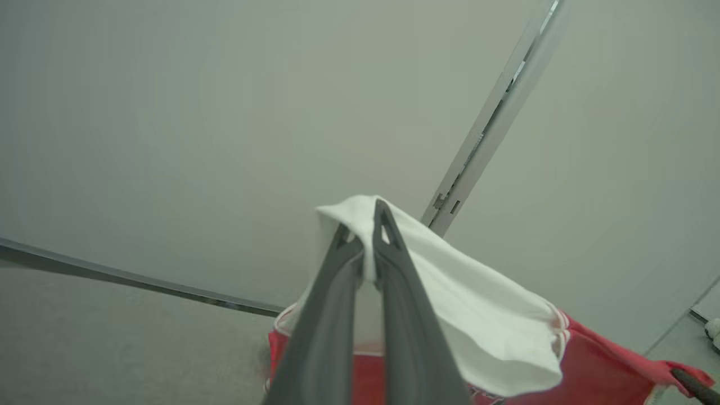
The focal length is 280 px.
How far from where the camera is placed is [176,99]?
0.484 meters

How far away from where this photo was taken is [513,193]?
0.644 meters

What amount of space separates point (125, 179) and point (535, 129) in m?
0.857

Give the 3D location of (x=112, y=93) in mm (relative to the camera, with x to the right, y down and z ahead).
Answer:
(-442, -180, 466)

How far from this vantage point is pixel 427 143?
57.2 centimetres

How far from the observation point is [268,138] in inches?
20.84

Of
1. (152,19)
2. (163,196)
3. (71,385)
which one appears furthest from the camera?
(163,196)

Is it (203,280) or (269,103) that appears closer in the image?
(269,103)

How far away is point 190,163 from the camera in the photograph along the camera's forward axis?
52.9cm

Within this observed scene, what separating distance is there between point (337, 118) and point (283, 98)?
0.348 feet

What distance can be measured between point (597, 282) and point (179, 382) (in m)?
0.986

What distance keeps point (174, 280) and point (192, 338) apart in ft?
1.448

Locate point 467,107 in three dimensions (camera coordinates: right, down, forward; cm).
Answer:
(21.7, -17.6, 55.4)

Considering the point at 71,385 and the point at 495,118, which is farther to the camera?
the point at 495,118

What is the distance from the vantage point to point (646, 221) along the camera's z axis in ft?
2.294

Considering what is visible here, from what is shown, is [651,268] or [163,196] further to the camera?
[651,268]

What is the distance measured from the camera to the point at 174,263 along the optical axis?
601mm

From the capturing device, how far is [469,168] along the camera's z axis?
612 millimetres

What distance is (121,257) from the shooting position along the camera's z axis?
58.1 cm

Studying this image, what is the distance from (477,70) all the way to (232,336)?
0.587 metres

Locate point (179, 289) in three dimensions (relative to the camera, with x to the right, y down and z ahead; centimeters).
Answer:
(-41.5, 21.9, 61.6)

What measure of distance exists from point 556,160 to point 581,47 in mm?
237

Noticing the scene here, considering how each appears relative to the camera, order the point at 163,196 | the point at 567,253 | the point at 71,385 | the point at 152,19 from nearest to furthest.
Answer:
the point at 71,385 → the point at 152,19 → the point at 163,196 → the point at 567,253
